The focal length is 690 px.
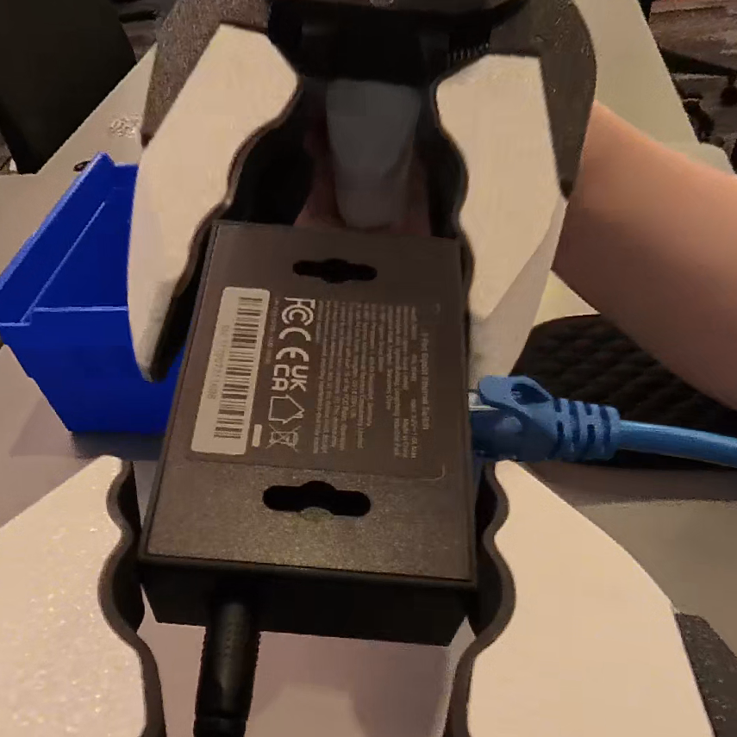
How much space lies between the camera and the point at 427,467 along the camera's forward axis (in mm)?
116

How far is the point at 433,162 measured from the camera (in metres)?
0.184

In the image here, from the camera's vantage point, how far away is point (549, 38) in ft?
0.635

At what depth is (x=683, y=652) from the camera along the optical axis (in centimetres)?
8.2

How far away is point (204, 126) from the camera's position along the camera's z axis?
0.177 metres

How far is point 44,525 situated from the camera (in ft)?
0.321

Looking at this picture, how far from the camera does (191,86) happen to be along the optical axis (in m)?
0.182

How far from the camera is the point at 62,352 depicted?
401 millimetres

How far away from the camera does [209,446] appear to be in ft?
0.376

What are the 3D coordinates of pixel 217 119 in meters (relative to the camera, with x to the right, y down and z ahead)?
(-0.037, -0.056, 0.178)
